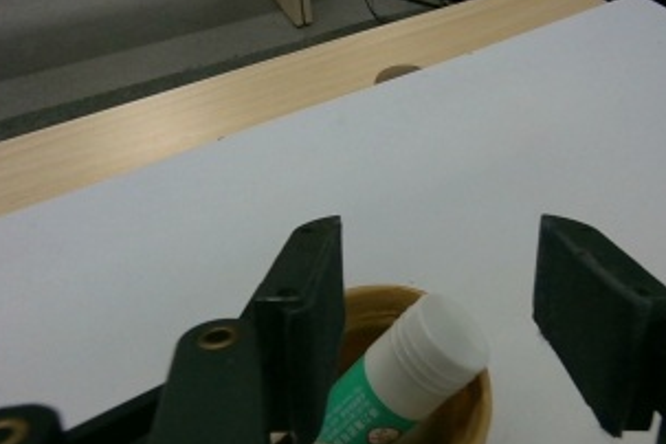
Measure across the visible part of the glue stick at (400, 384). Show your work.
Real size ≈ 2.4 cm
Endpoints: (369, 348), (427, 414)
Size in pixels = √((427 − 369)² + (414 − 348)²) = 88 px
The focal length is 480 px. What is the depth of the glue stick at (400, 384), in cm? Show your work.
Depth = focal length × real size / size in pixels = 480 × 2.4 / 88 = 13.1 cm
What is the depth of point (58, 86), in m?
1.405
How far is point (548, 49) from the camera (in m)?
0.381
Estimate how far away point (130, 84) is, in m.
1.424
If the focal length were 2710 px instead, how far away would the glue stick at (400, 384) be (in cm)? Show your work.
Depth = focal length × real size / size in pixels = 2710 × 2.4 / 88 = 73.9 cm
